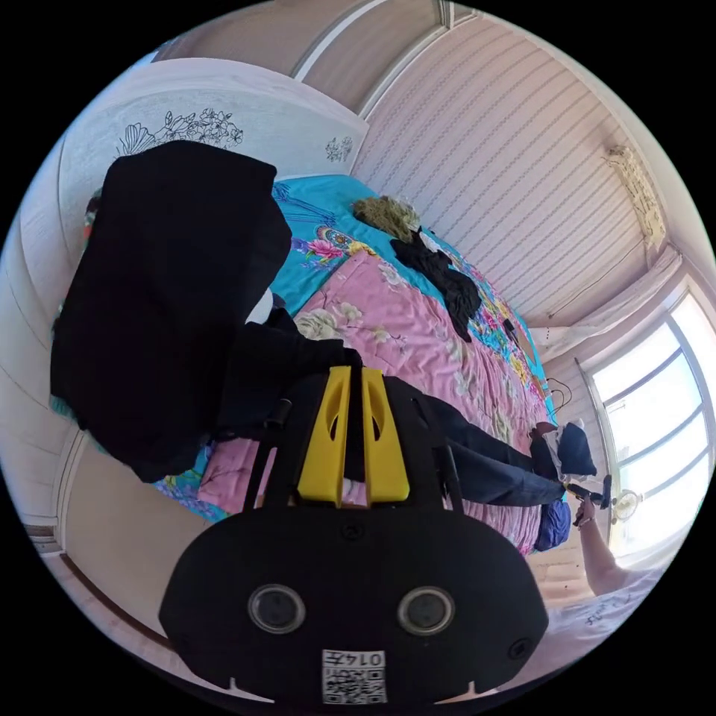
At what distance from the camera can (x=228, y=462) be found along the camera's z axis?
262mm

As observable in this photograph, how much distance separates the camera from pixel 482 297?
4.254 ft

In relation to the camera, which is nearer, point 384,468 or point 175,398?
point 384,468

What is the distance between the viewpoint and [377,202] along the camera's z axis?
97.7 centimetres

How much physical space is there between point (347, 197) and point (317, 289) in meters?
0.942

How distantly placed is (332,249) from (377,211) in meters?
0.544

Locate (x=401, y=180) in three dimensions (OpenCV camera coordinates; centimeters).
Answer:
(34.6, -152.3, 130.7)

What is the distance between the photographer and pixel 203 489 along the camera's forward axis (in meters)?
0.231

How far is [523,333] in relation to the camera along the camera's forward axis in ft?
5.236

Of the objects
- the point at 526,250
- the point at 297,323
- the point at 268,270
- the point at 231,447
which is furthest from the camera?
the point at 526,250

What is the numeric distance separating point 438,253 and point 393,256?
51.9 cm

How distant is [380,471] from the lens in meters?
0.067

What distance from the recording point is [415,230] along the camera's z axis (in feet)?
3.660

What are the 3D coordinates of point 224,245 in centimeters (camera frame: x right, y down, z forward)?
(-13.0, -11.5, 15.8)

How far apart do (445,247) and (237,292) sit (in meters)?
1.760

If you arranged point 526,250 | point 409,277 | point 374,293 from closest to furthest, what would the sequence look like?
point 374,293 → point 409,277 → point 526,250

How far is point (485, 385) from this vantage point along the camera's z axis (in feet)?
2.436

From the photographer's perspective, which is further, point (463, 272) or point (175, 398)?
point (463, 272)

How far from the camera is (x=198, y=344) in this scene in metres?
0.150

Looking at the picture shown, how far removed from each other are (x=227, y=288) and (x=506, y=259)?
2.202 meters

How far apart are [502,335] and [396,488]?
142.4cm

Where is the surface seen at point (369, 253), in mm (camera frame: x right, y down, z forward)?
(39, -440, 763)

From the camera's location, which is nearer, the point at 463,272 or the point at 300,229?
the point at 300,229
